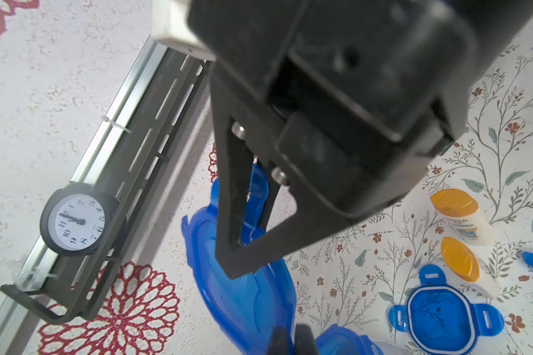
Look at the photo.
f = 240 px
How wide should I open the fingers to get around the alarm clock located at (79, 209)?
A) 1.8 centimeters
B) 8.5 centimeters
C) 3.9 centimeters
B) 8.5 centimeters
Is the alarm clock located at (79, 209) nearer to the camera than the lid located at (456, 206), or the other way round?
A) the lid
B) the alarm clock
A) the lid
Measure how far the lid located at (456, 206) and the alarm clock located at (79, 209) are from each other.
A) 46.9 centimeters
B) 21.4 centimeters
A) 46.9 centimeters
